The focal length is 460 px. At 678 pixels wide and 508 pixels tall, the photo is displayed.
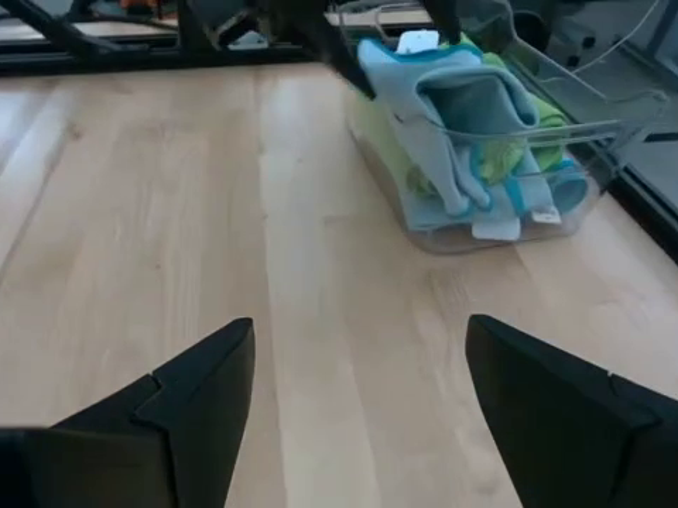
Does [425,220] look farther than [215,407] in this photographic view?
Yes

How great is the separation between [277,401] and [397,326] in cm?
9.1

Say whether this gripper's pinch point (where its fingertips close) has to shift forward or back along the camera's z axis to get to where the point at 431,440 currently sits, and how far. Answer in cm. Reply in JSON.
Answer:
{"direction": "forward", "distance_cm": 13.4}

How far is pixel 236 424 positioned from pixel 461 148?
263mm

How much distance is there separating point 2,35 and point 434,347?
677mm

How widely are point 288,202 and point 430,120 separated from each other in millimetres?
139

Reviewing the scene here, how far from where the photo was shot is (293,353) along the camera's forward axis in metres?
0.278

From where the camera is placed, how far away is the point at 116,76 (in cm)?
55.2

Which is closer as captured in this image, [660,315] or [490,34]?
[660,315]

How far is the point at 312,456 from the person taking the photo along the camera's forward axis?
0.234 meters

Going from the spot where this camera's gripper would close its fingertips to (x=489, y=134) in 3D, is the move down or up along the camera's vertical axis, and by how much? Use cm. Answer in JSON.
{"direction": "up", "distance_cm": 10.0}

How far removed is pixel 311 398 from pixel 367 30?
21.14 inches

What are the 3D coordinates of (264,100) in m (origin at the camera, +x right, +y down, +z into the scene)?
(-0.084, -0.173, 0.514)

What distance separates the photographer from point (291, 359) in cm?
27.5

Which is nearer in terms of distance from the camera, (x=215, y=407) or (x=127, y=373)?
(x=215, y=407)

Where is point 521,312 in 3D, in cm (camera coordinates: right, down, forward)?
(12.1, 3.9, 30.9)

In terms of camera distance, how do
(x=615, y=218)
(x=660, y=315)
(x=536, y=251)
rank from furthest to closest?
(x=615, y=218) > (x=536, y=251) > (x=660, y=315)

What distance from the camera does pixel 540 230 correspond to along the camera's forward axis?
35.4cm

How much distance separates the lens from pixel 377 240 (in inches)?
13.96

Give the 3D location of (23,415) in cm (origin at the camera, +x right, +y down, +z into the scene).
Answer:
(-17.4, 8.9, 24.1)

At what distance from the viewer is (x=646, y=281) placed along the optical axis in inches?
13.15

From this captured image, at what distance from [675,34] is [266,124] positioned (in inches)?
126.52

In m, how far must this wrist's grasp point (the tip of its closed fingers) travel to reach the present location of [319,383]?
0.165

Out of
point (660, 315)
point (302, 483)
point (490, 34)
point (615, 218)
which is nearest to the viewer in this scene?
point (302, 483)

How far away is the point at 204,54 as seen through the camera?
0.568 m

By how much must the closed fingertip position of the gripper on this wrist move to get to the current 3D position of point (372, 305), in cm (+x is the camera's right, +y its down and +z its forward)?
(1.7, 1.5, 19.9)

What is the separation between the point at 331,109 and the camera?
504 millimetres
